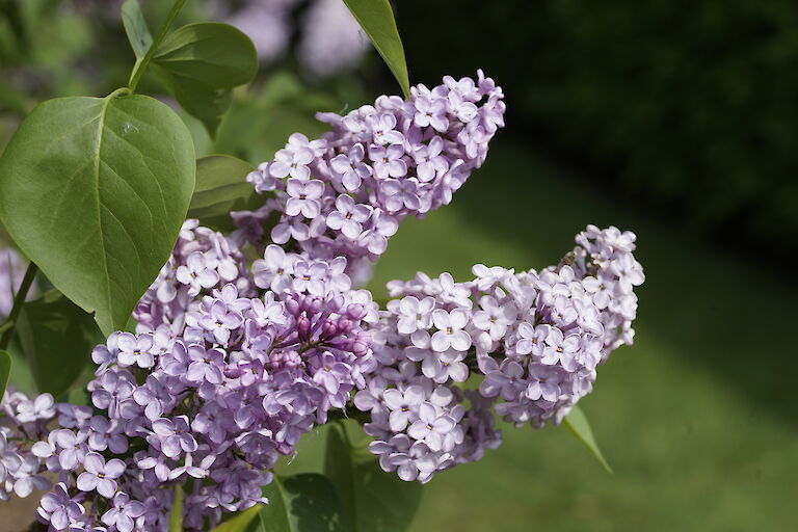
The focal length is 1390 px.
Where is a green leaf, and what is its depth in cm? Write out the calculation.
Pixel: (206, 68)
Edges: (183, 107), (230, 26)
Span in the image = √((230 - 183)² + (107 - 26)²) = 94 px
Physical span ≈ 3.7 cm
Distance = focal length · physical span / span in the image = 1390 · 3.7 / 94 = 54.7 cm
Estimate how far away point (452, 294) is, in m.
0.491
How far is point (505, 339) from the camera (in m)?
0.490
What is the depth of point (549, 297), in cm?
49.0
